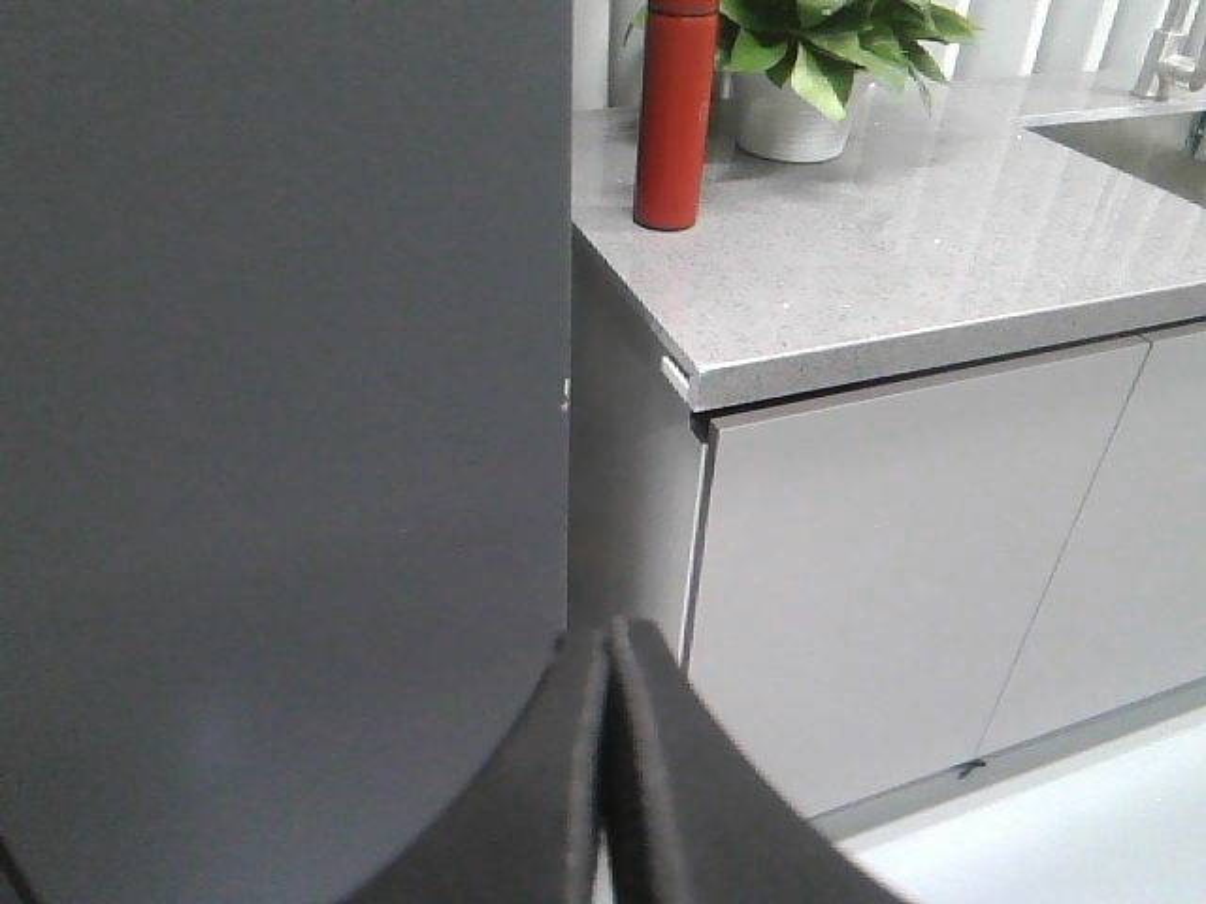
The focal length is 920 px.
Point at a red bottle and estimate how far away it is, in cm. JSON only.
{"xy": [673, 112], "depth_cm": 84.2}
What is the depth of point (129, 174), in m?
0.487
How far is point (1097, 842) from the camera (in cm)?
130.4
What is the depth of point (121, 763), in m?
0.690
